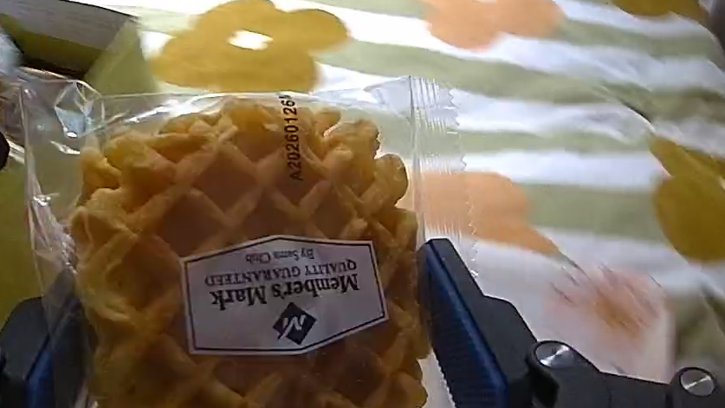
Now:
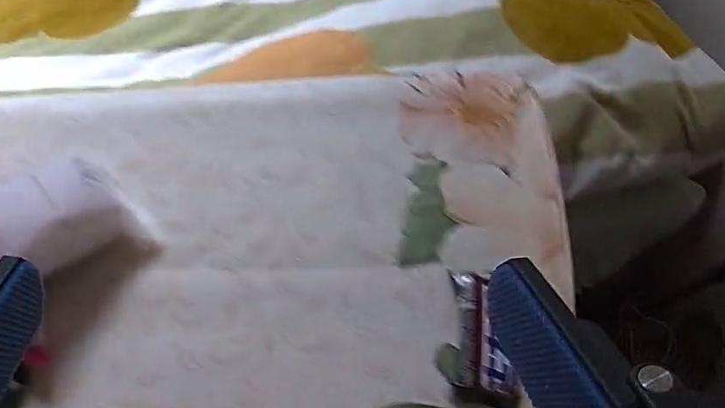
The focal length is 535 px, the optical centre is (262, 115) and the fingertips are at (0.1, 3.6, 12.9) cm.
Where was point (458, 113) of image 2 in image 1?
[598, 308]
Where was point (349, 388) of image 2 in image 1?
out of view
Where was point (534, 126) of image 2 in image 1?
[659, 337]
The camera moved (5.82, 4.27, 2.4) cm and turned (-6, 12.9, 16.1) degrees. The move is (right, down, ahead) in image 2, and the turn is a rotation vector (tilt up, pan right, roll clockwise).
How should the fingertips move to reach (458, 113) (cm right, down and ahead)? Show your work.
In image 1: (598, 308)
Lens distortion: too large to triangulate
Depth by eye ≈ 33.4 cm
Right of the camera ≈ 12.9 cm
Down from the camera ≈ -0.2 cm
Offset = (right, down, depth) - fingertips = (12.9, -0.2, 33.4) - (0.1, 3.6, 12.9) = (12.8, -3.8, 20.5) cm
Between the fingers? no
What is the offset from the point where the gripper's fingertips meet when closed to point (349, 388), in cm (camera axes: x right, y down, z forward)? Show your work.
In image 1: out of view, so can't triangulate
Depth by eye ≈ 24.5 cm
Right of the camera ≈ 4.4 cm
Down from the camera ≈ 13.9 cm
Offset = (right, down, depth) - fingertips = (4.4, 13.9, 24.5) - (0.1, 3.6, 12.9) = (4.3, 10.3, 11.6) cm
Between the fingers? no
